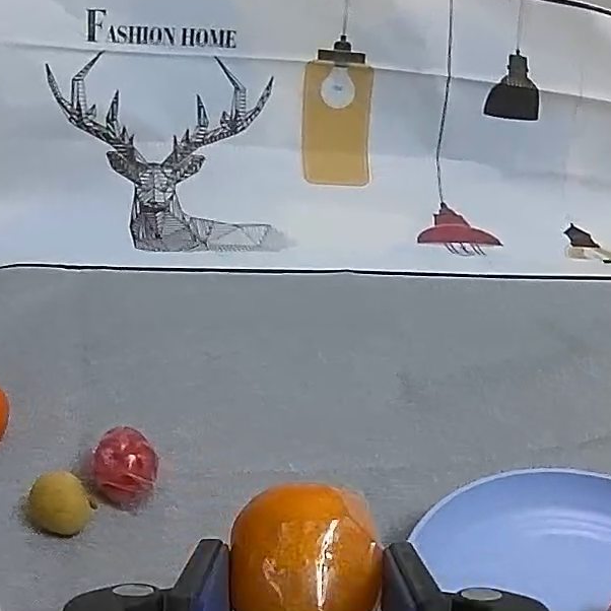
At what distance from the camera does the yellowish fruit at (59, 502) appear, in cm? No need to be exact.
Roughly 30 cm.

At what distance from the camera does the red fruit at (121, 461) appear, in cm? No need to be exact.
Roughly 32 cm.

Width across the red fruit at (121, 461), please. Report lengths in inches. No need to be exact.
Around 1 in, I'd say.

